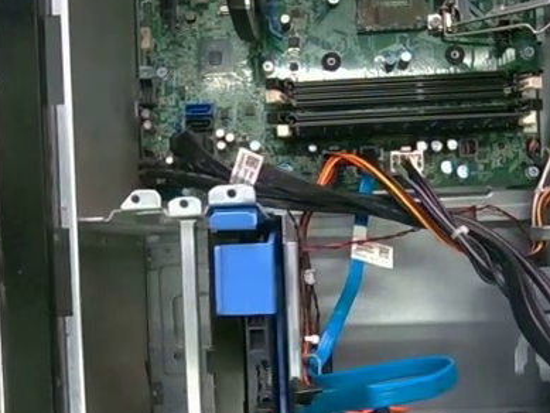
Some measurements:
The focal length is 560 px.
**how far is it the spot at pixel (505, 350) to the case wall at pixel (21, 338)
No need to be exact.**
Roughly 0.29 m in a straight line.

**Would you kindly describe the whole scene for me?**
The photo looks into an open computer case, with a green circuit board across the top. Bundles of black, orange and blue cables run through the middle and right side. At the lower left there are metal brackets and a drive bay area with a blue plastic part.

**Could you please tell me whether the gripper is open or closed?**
No gripper is visible.

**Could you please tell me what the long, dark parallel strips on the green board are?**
They are memory slots on the computer's motherboard.

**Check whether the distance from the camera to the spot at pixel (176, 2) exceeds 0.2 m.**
Yes.

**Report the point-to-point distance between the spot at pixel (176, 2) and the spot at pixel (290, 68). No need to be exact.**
Looks like 0.08 m.

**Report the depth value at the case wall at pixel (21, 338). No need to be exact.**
Maybe 0.19 m.

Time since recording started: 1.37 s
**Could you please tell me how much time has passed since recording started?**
It has been 1.37 s since recording started.

